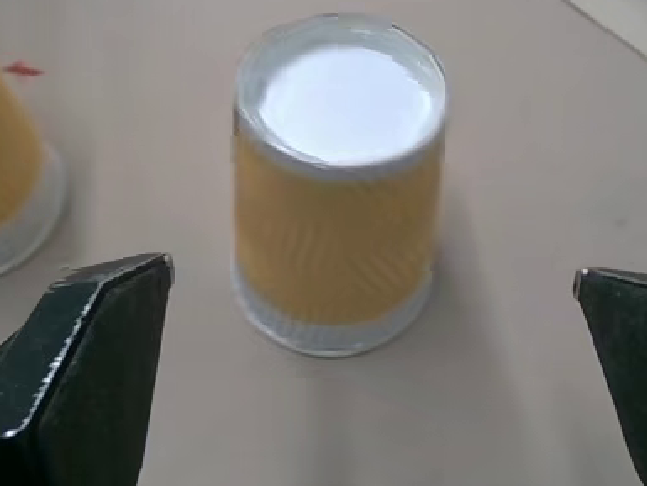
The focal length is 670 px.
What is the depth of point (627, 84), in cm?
28.8
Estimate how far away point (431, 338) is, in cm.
21.6
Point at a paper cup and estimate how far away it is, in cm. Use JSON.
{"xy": [340, 118], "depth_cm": 16.5}
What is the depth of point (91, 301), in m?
0.073
